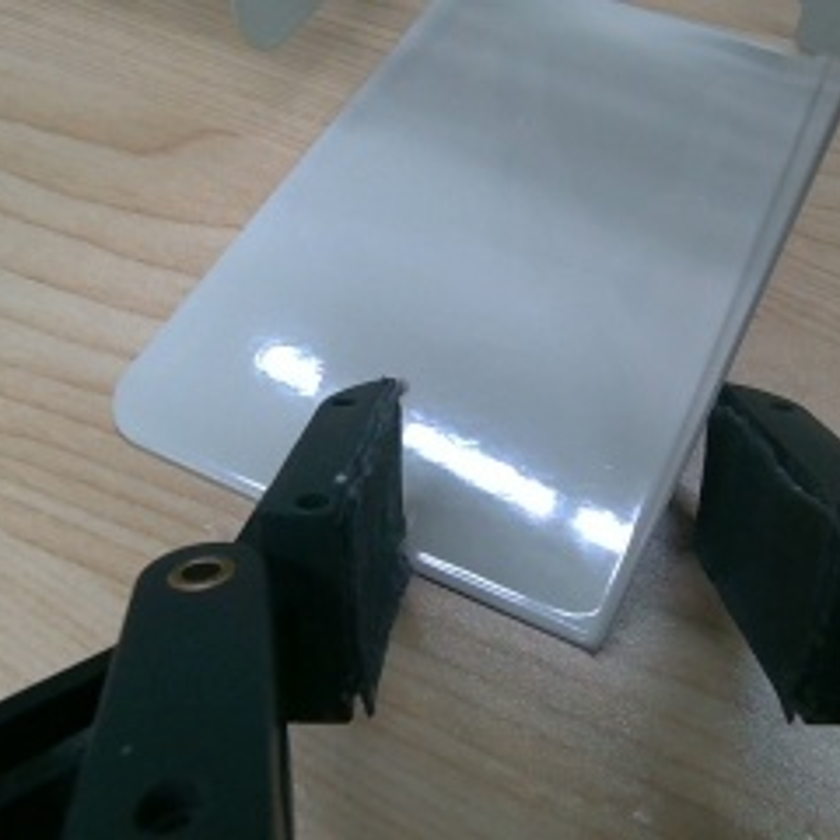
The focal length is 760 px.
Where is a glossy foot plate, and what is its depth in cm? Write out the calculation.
Position in the image: (505, 250)
Edge pixels: (324, 139), (742, 328)
Apparent size = √((742 - 324)² + (328 - 139)²) = 459 px
Real size ≈ 8.9 cm
Depth = focal length × real size / apparent size = 760 × 8.9 / 459 = 14.7 cm
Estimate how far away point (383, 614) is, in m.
0.082
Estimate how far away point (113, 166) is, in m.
0.150
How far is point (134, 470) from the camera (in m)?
0.116
